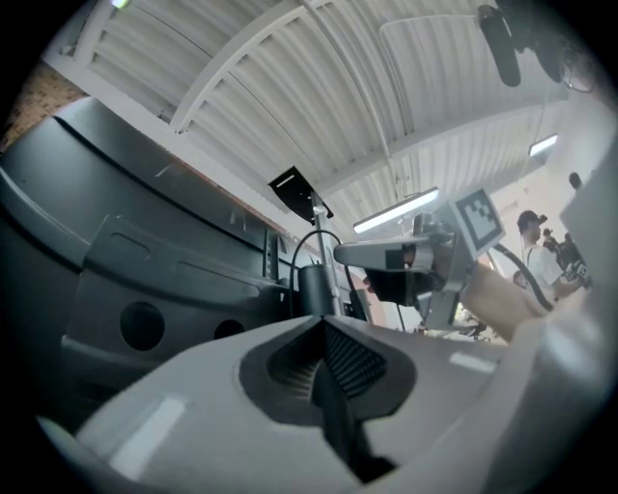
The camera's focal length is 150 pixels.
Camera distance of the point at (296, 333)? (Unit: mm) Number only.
83

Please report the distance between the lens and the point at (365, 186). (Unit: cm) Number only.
175.0

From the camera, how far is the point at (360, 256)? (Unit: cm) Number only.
15.3

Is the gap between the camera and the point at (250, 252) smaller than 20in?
Yep.

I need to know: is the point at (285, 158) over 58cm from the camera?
Yep.

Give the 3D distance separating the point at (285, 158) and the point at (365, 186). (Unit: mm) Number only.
1040

